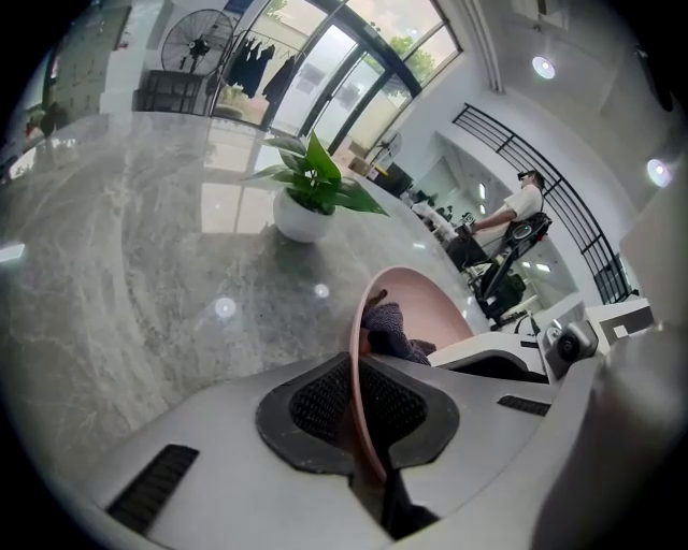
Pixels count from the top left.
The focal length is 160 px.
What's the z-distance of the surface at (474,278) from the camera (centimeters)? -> 307.1 centimeters
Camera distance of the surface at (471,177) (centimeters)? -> 421.7 centimeters
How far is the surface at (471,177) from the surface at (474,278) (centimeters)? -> 373.4 centimeters
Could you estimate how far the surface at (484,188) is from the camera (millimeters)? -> 3932 millimeters
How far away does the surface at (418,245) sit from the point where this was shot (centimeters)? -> 43.1 centimeters
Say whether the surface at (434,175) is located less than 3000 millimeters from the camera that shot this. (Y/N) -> N
